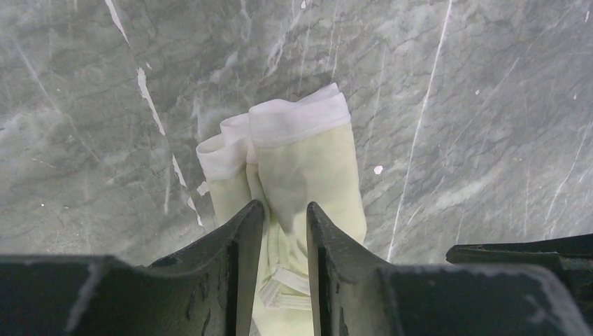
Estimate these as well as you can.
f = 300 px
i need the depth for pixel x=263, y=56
Roughly 15.0cm
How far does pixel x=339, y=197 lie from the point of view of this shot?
Roughly 16.4cm
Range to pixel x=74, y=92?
Roughly 12.3cm
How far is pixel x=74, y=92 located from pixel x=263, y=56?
Roughly 8.3cm
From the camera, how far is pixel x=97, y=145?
Roughly 13.2cm
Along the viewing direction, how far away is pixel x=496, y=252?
Roughly 16.6cm
